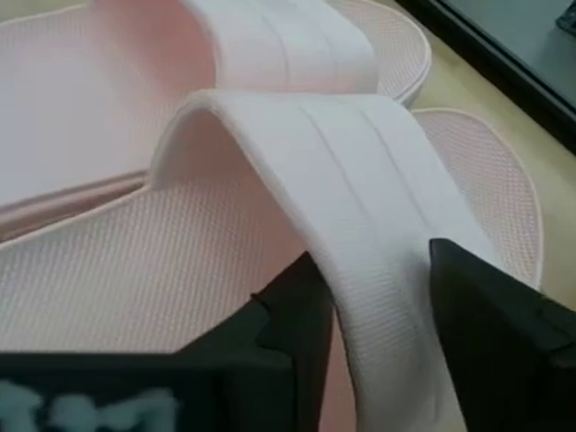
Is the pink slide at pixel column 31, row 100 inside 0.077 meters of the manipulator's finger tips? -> no
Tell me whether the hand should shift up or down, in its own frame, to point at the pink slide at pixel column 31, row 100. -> up
